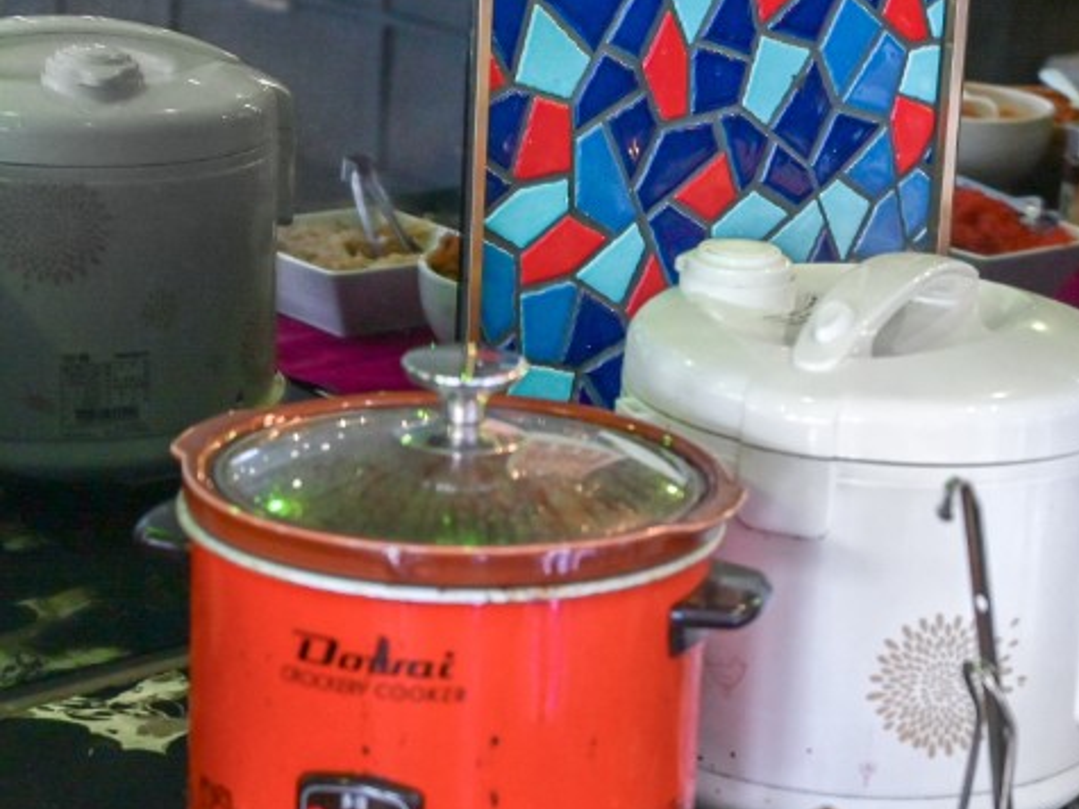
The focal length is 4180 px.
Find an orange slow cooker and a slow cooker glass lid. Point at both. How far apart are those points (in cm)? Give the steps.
Orange slow cooker: at (446, 673), depth ~ 188.5 cm
Slow cooker glass lid: at (457, 469), depth ~ 192.4 cm
Gap in the image plane ~ 9.2 cm
Depth gap = 192.4 - 188.5 = 3.9 cm
Straight-line distance = sqrt(gap in the image plane**2 + depth gap**2) = sqrt(9.2**2 + 3.9**2) = 10.0 cm
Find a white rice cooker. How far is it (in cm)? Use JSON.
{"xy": [877, 530], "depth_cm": 208.2}
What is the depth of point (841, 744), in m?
2.117
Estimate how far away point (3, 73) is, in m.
2.210
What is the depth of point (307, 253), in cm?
236.7
